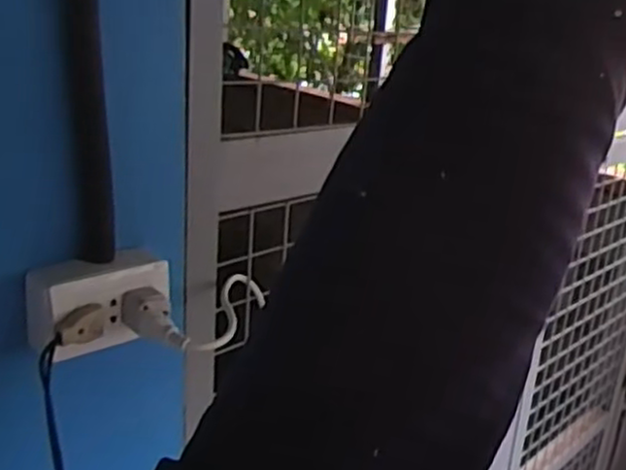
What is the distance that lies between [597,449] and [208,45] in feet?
6.200

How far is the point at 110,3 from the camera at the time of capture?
0.591m

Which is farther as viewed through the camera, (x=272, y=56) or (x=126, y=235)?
(x=272, y=56)

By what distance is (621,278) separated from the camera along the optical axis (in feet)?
6.018

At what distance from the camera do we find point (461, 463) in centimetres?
21.6

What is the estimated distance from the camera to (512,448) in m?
1.644

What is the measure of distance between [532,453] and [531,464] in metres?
0.053

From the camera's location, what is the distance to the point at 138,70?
636mm

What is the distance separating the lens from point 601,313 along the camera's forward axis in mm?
1792

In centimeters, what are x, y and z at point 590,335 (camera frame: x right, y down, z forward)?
(69.2, 25.0, 179.1)

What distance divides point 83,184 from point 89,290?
9.4 cm

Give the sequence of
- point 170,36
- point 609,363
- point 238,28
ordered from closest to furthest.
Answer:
1. point 170,36
2. point 238,28
3. point 609,363

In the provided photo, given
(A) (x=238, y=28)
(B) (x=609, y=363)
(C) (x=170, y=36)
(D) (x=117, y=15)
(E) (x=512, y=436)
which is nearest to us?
(D) (x=117, y=15)

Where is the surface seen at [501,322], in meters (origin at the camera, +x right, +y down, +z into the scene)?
(0.057, 0.026, 0.217)

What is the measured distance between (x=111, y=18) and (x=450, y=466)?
501 millimetres

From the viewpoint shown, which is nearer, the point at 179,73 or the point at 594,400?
the point at 179,73

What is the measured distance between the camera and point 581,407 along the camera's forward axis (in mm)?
1922

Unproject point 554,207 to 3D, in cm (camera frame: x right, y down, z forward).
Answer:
(7.3, -0.8, 21.9)

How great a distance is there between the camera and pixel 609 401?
2071mm

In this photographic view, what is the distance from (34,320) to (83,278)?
57 millimetres

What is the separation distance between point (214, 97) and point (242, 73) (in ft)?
0.148

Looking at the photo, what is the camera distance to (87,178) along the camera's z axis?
24.44 inches
